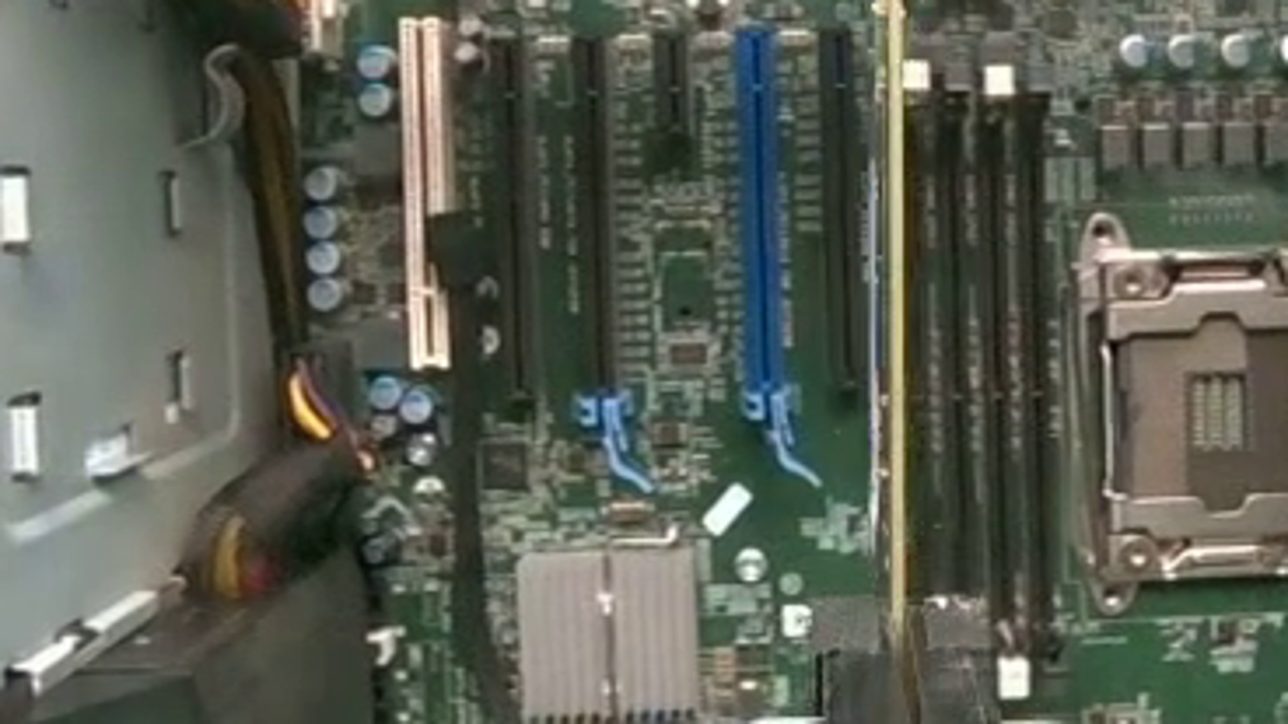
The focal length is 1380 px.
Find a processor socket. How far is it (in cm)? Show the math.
Pixel: (1212, 358)
Endpoints: (1211, 253), (1223, 578)
Apparent span = sqrt((1223 - 1211)**2 + (578 - 253)**2) = 325 px
Actual span ~ 8.3 cm
Distance = focal length * actual span / apparent span = 1380 * 8.3 / 325 = 35.2 cm
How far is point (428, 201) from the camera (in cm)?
33.5
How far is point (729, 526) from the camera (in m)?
0.352
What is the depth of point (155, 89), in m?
0.286
